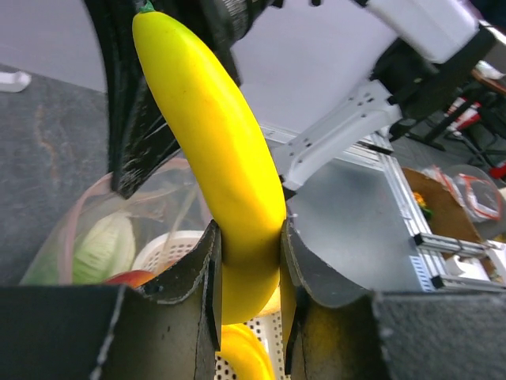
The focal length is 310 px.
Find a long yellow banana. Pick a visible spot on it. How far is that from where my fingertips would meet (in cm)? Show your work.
Where the fingertips would meet: pixel (254, 229), depth ≈ 14.9 cm
Long yellow banana: pixel (206, 111), depth ≈ 11.6 cm
Ahead = object depth - fingertip depth = 11.6 - 14.9 = -3.3 cm
Right of the fingertips ≈ -1.7 cm
Down from the fingertips ≈ -4.8 cm
Straight-line distance = sqrt(ahead^2 + right^2 + down^2) = sqrt((-3.3)^2 + (-1.7)^2 + (-4.8)^2) = 6.1 cm
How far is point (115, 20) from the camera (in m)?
0.155
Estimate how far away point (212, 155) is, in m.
0.121
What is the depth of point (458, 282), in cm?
73.2
